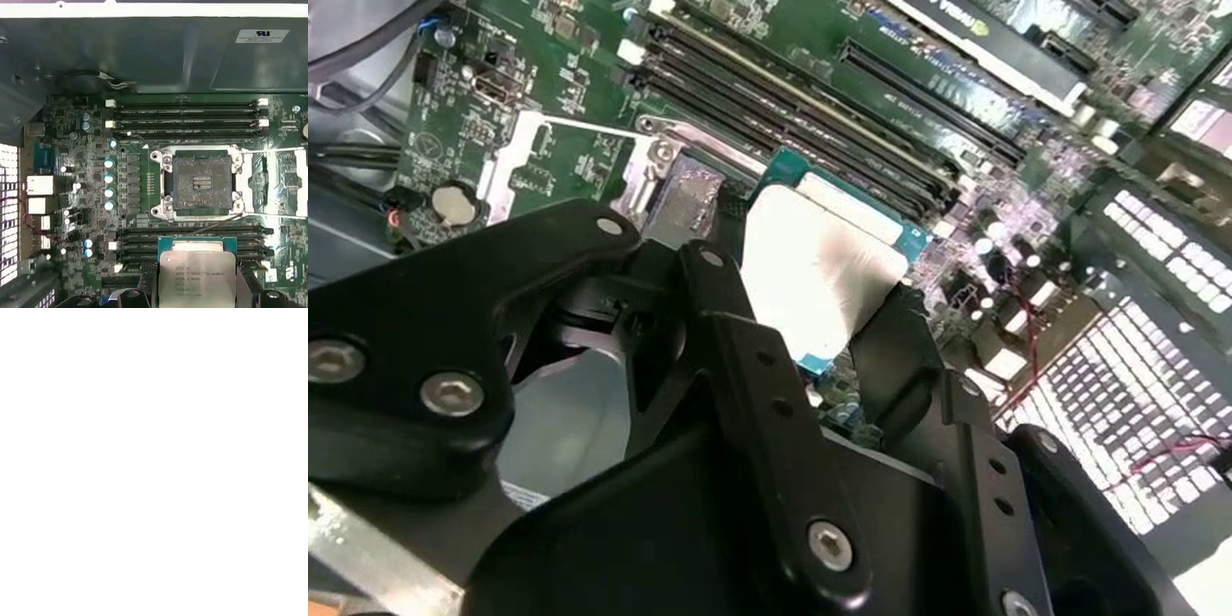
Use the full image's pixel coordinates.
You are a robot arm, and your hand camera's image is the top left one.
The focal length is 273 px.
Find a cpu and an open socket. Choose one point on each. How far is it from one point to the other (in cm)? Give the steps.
Cpu: at (193, 285), depth ≈ 15.1 cm
Open socket: at (200, 181), depth ≈ 27.2 cm
Difference in the image plane ≈ 5.3 cm
Depth difference = 27.2 - 15.1 = 12.1 cm
Distance = √(difference in the image plane² + depth difference²) = √(5.3² + 12.1²) = 13.2 cm
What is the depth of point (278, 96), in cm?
28.1
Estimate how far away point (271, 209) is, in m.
0.276
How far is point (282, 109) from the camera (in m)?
0.280
